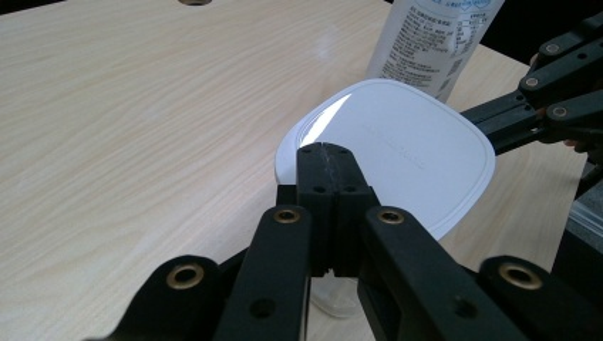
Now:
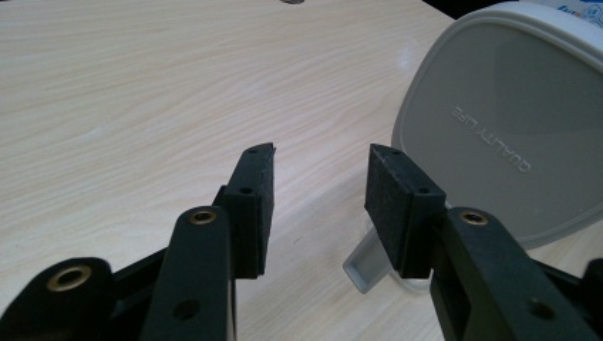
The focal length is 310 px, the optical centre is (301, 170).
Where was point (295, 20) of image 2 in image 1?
[200, 24]
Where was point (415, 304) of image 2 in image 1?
[343, 325]
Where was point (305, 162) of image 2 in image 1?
[211, 187]
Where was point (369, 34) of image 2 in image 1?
[284, 27]
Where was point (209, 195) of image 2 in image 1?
[98, 249]
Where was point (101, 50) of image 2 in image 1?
out of view
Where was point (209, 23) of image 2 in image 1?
[101, 43]
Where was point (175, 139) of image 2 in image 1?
[56, 189]
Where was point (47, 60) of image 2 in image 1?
out of view
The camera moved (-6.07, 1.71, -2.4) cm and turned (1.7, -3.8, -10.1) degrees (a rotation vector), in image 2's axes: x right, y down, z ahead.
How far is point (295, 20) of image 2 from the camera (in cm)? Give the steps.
Match in image 1: (200, 24)
Lens distortion: small
With the camera's turn undone = (200, 24) rotated by (-1.7, 3.8, 10.1) degrees = (249, 24)
Parallax in x = 249 - 295 = -46 px
Pixels from centre = 249 - 301 = -52 px
Depth = (focal length × move right - pixels from centre × move ahead) / parallax = (310 × (-6.07) - (-52) × (-2.4)) / (-46) = (-1881.7 - 124.8) / (-46) = -2006.5 / (-46) = 43.6 cm
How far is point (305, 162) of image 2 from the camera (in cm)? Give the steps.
Match in image 1: (211, 187)
Lens distortion: small
With the camera's turn undone = (211, 187) rotated by (-1.7, 3.8, 10.1) degrees = (230, 182)
Parallax in x = 230 - 305 = -75 px
Pixels from centre = 230 - 301 = -71 px
Depth = (focal length × move right - pixels from centre × move ahead) / parallax = (310 × (-6.07) - (-71) × (-2.4)) / (-75) = (-1881.7 - 170.4) / (-75) = -2052.1 / (-75) = 27.4 cm
